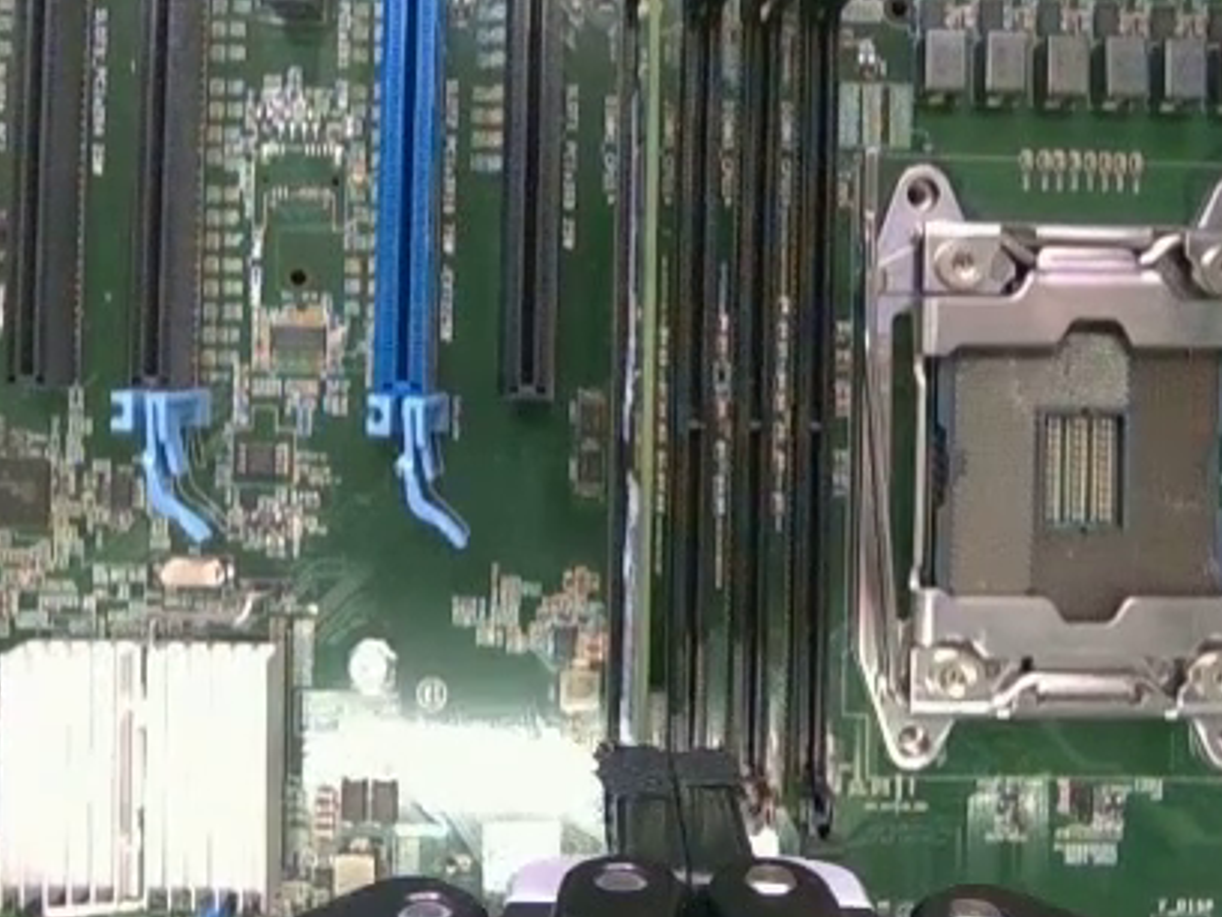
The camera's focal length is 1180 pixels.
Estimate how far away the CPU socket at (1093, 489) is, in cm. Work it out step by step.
Actual span ≈ 8.3 cm
Endpoints: (1093, 229), (1093, 714)
Apparent span = 714 - 229 = 485 px
Depth = focal length × actual span / apparent span = 1180 × 8.3 / 485 = 20.2 cm
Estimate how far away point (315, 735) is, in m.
0.202
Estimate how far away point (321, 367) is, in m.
0.204
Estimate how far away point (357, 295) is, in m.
0.204
